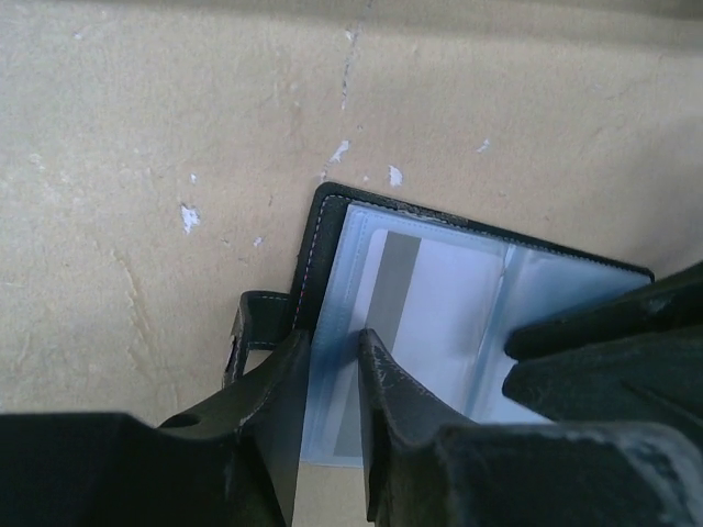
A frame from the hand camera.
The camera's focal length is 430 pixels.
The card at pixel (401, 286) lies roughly 3.2 centimeters from the fingertips.
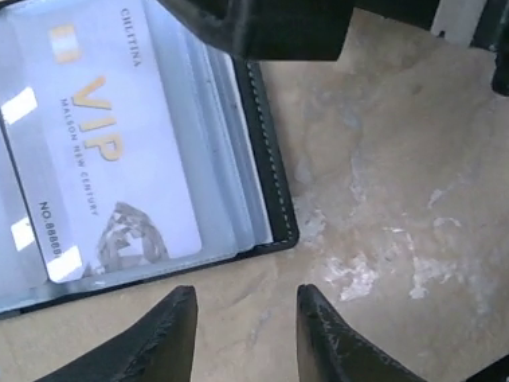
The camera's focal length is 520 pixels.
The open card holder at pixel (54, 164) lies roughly 7.7 centimeters from the fingertips.
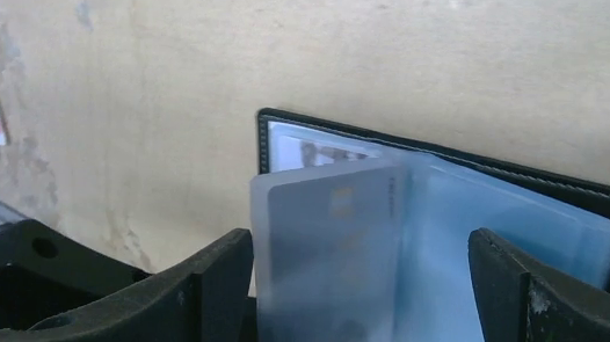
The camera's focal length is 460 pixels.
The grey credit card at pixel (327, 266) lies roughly 2.0 centimeters from the fingertips.
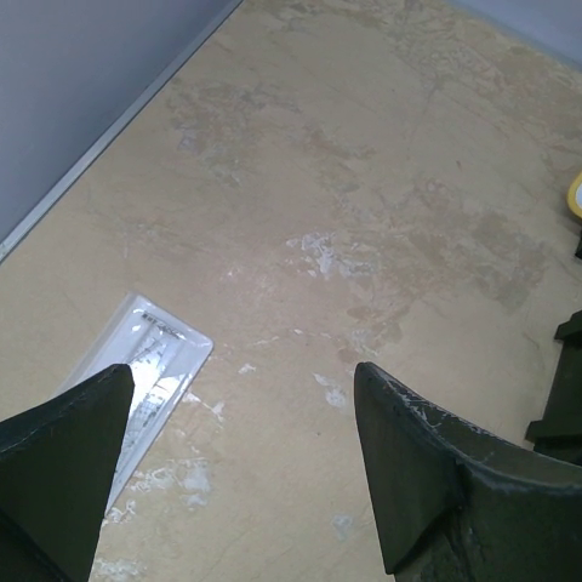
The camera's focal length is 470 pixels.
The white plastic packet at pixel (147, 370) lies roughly 23.3 centimeters from the fingertips.
